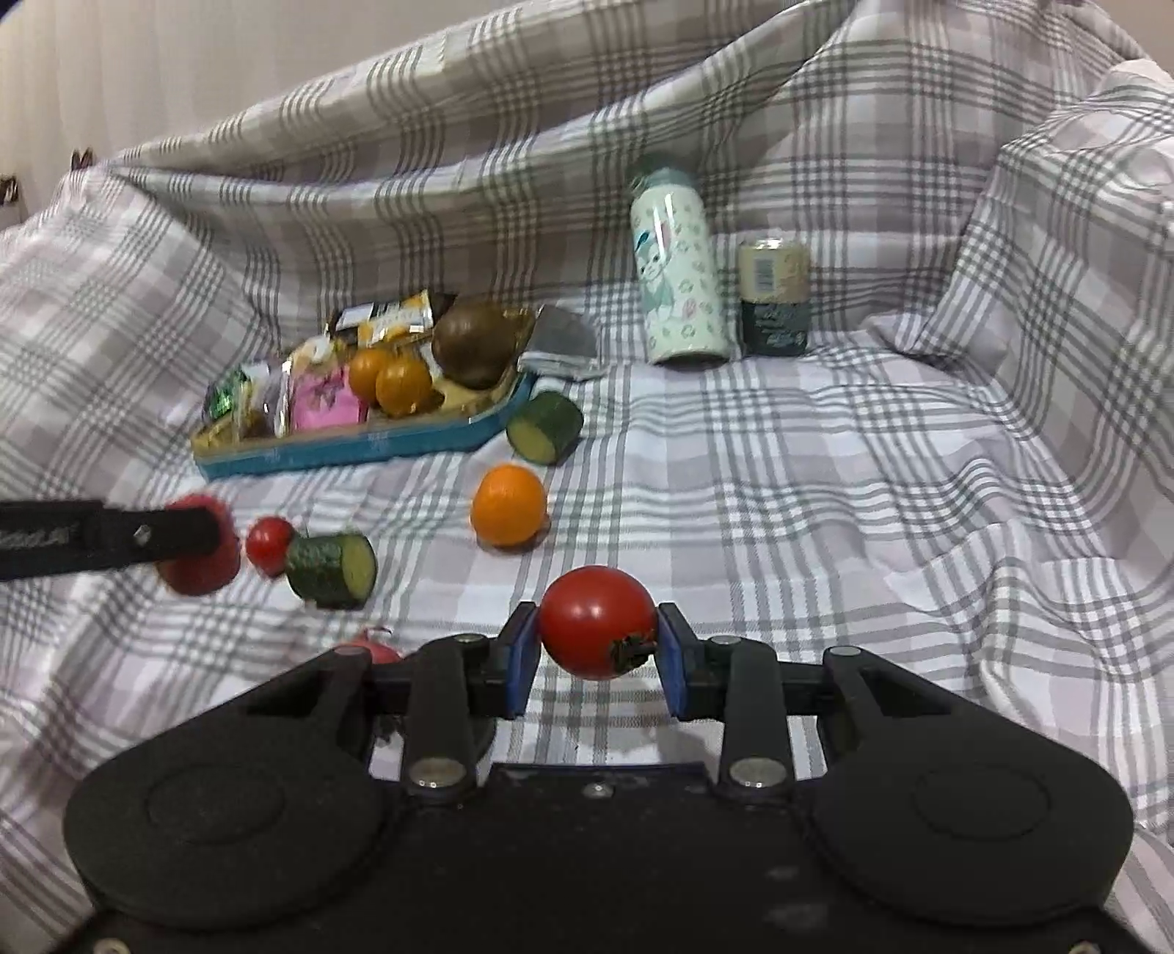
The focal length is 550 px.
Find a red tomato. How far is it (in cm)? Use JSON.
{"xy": [596, 617], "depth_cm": 13.1}
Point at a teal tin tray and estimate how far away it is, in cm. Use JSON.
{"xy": [368, 445], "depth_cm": 35.3}
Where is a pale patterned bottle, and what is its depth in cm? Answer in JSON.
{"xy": [670, 233], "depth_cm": 40.0}
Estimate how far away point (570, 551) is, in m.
0.271
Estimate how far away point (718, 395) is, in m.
0.365
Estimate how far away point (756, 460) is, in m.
0.311
